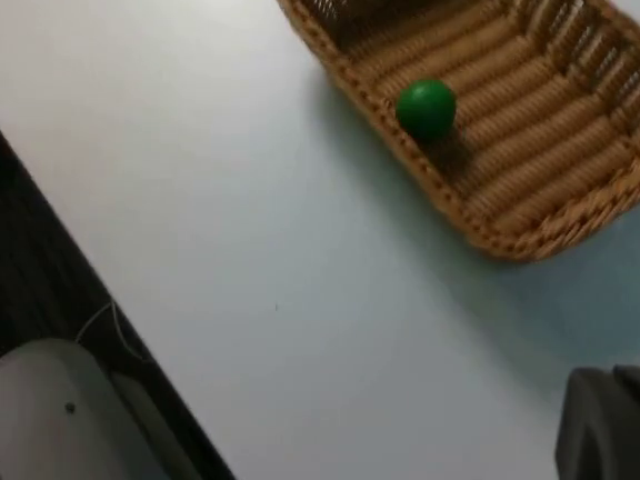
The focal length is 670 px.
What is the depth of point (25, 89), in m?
0.531
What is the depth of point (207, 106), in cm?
52.4
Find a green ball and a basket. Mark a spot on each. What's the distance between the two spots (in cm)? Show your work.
Green ball: pixel (426, 108), depth ≈ 45.8 cm
Basket: pixel (579, 119), depth ≈ 50.0 cm
Gap in the image plane ≈ 11.7 cm
Depth gap = 50.0 - 45.8 = 4.2 cm
Straight-line distance = sqrt(gap in the image plane^2 + depth gap^2) = sqrt(11.7^2 + 4.2^2) = 12.4 cm
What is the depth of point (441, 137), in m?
0.492
